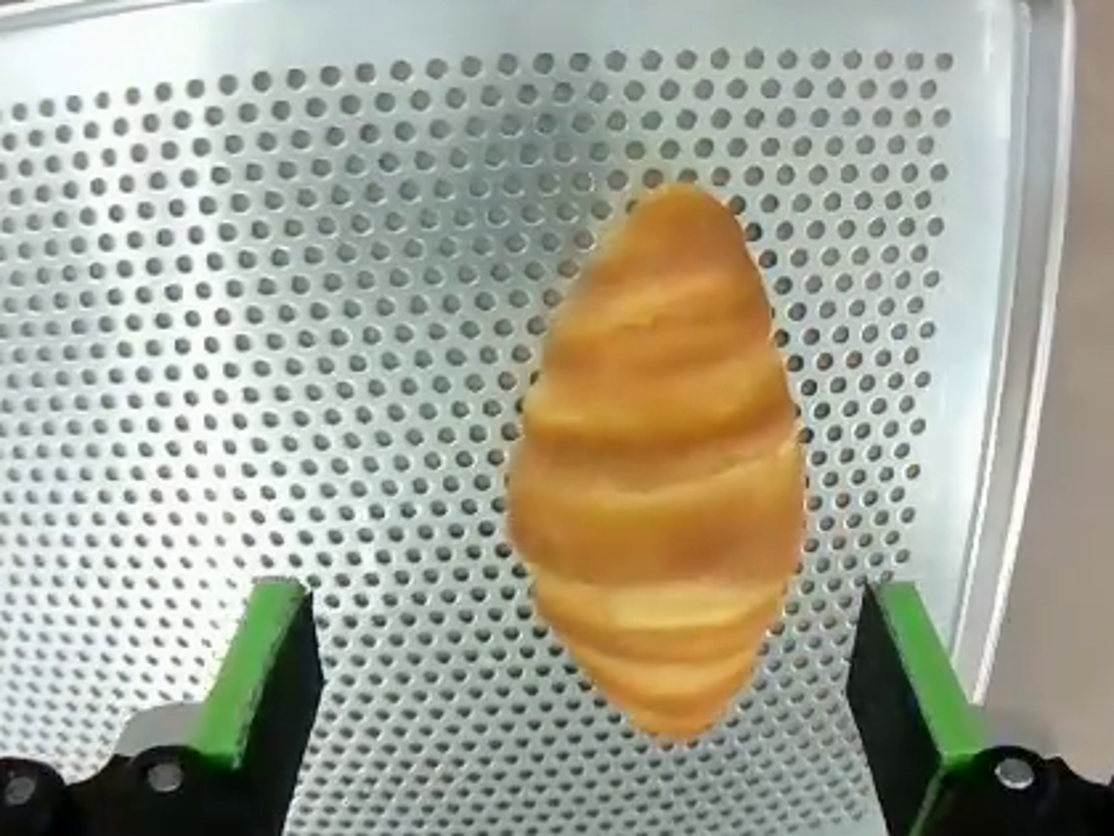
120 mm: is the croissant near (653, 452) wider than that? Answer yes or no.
No.
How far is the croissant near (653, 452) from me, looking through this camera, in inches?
Roughly 8.0 in from the viewpoint.
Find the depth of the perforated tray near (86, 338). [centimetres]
22.6 cm.
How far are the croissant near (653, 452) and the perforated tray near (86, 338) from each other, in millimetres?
Straight line: 148 mm.
